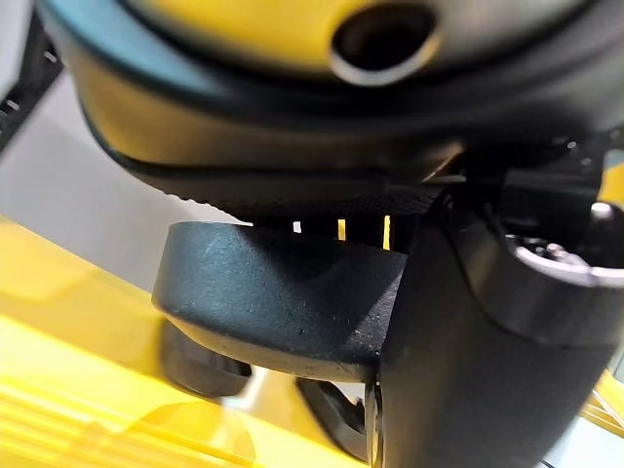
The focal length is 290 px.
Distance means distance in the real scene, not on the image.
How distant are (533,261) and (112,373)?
40.3 centimetres

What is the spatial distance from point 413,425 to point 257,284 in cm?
6.0

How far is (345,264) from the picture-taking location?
3.76 inches

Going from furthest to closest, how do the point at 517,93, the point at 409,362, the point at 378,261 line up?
1. the point at 378,261
2. the point at 409,362
3. the point at 517,93

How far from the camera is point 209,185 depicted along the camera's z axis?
0.067 m

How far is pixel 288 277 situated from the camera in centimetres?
9.6

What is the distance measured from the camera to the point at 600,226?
2.14 inches

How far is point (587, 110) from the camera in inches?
1.85

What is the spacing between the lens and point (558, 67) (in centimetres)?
4.2

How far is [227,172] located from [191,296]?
0.053 metres

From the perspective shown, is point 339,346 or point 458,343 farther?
point 339,346

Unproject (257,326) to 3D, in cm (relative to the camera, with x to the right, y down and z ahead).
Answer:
(-2.1, 2.5, 9.4)

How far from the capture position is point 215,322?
9.6 cm

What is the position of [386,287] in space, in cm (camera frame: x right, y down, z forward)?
(2.1, 1.2, 9.3)

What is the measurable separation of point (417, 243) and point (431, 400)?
0.123 feet

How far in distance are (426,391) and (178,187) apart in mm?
76

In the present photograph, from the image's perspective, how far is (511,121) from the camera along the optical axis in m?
0.050

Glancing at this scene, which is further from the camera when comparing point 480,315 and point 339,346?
point 339,346

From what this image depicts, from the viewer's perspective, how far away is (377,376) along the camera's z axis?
3.59 inches

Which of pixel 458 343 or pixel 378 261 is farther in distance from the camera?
pixel 378 261

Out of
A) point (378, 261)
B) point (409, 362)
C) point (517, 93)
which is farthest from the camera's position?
point (378, 261)

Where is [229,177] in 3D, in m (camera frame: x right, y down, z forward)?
(-0.021, -0.016, 0.065)

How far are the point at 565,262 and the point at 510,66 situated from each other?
0.035 meters
